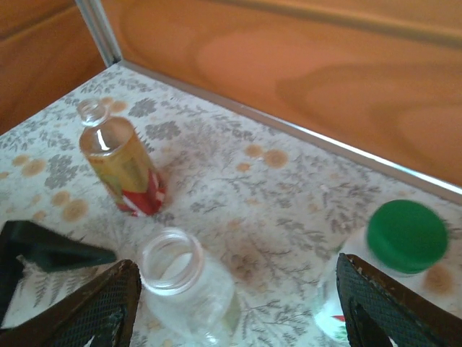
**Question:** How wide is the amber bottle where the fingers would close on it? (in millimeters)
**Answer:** about 65 millimeters

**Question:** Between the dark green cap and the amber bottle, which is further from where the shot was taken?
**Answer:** the amber bottle

